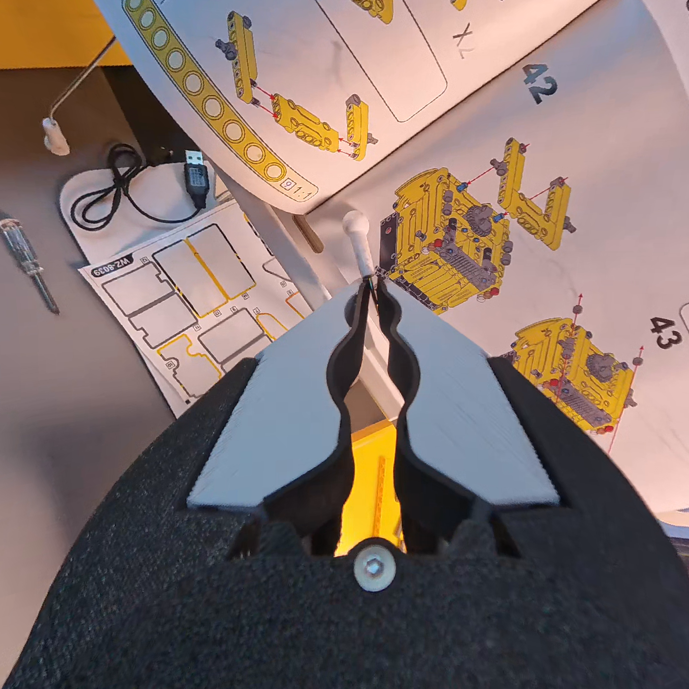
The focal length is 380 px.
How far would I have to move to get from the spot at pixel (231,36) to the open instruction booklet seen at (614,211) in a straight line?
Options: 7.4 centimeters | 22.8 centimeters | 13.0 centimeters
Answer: 13.0 centimeters
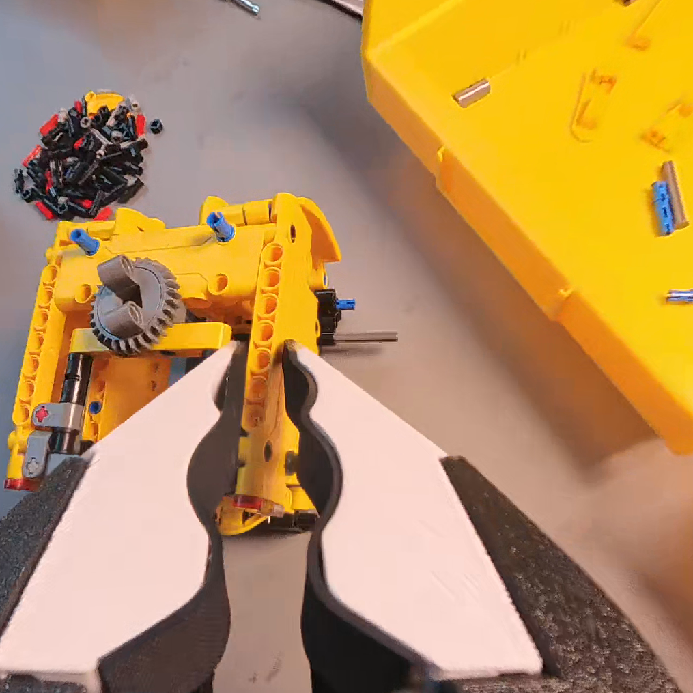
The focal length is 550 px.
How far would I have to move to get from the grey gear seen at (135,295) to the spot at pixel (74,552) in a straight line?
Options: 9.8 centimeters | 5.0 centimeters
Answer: 9.8 centimeters
